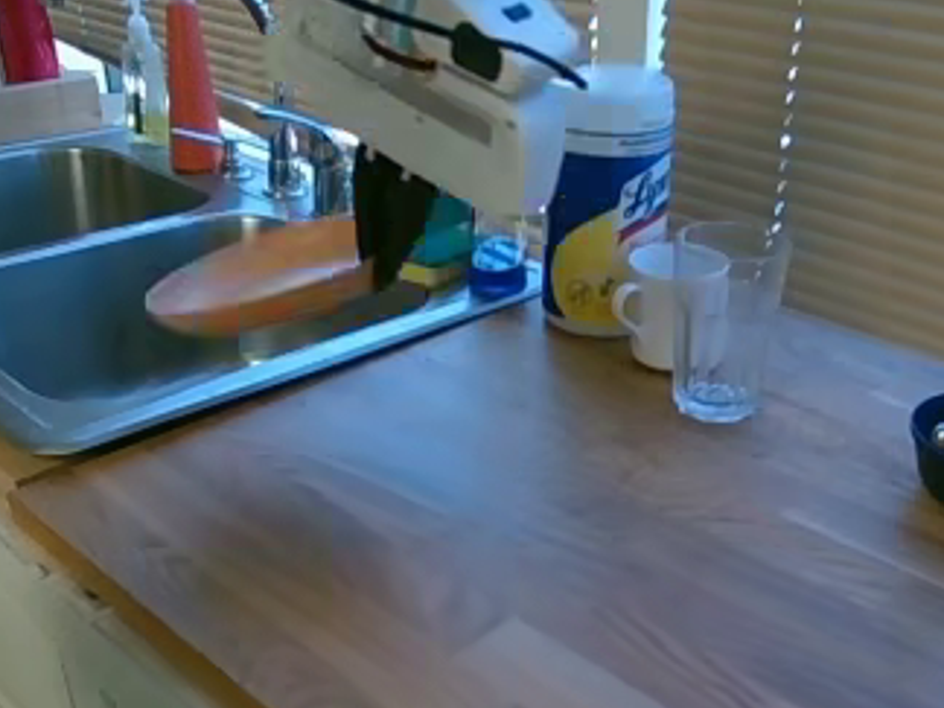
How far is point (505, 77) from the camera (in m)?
0.586
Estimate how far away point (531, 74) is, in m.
0.586
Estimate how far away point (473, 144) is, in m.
0.634
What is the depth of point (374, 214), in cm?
71.1
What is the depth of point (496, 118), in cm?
62.1
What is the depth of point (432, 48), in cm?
59.6
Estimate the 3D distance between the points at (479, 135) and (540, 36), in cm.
6.3
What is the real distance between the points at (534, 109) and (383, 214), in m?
0.143
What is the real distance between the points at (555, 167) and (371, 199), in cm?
13.1
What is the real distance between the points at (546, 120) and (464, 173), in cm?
6.1
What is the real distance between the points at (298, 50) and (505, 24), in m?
0.152
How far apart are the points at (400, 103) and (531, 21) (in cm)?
9.3
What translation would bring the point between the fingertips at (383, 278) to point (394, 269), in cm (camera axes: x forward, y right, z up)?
-1.5, 0.9, 0.3
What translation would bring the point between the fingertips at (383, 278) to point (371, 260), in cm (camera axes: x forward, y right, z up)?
-1.7, -0.5, 0.8
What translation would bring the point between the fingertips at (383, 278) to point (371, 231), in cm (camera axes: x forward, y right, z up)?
-2.9, -0.4, 2.4
